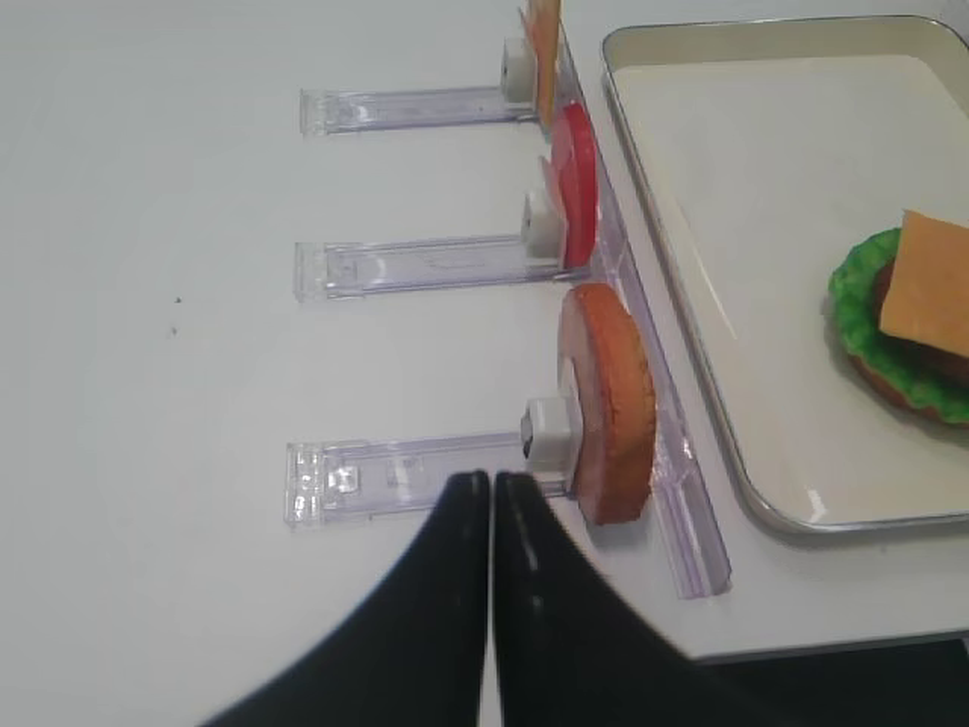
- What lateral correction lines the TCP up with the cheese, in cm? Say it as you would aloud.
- right: twenty centimetres
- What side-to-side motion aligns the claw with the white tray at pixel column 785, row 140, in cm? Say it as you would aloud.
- right: nineteen centimetres
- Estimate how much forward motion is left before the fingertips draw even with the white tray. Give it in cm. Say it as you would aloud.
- thirty-eight centimetres
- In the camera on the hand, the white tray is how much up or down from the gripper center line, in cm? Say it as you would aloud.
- up: one centimetre
